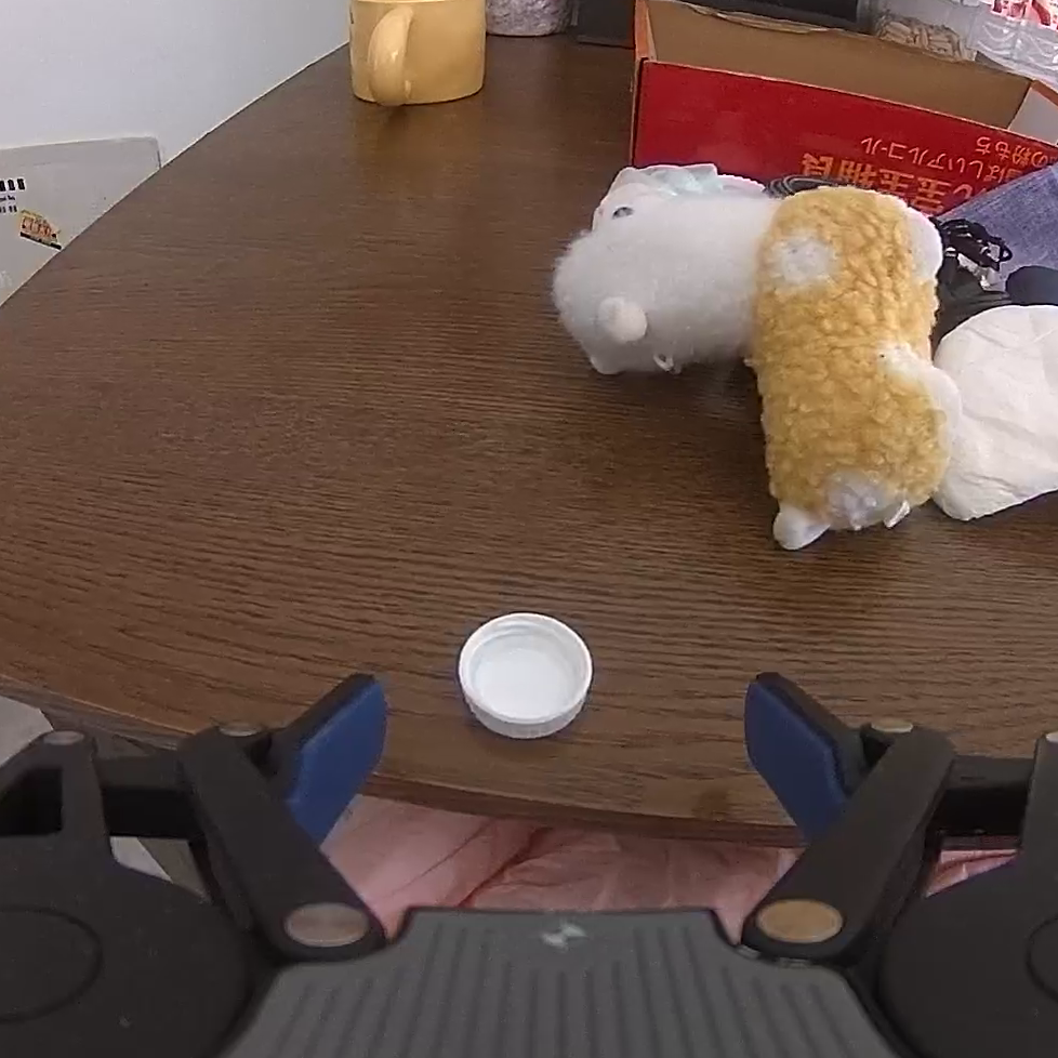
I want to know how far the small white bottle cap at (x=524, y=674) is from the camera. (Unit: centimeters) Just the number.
18.2
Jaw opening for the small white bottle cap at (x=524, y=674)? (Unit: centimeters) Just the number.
3.0
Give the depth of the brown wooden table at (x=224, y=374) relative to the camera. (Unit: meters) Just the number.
0.270
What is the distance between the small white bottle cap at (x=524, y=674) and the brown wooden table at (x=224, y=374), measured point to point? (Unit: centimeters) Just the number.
16.5
